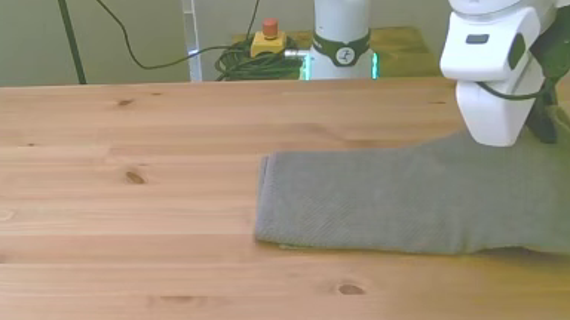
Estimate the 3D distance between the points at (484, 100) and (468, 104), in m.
0.02
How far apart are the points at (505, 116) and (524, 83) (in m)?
0.06
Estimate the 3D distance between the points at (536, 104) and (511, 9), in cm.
14.1
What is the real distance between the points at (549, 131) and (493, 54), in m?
0.18
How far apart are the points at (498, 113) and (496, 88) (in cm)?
2.4
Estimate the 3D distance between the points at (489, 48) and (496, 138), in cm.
9.1
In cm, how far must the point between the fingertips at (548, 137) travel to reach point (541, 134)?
1.7
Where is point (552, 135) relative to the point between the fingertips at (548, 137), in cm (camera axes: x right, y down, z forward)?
-0.5, -0.2, -1.9
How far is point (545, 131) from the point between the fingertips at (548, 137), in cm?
2.5
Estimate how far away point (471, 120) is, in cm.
56.1
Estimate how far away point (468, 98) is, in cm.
54.7
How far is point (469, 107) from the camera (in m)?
0.55
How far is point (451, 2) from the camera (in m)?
0.55
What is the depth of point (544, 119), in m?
0.63
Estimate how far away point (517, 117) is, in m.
0.56
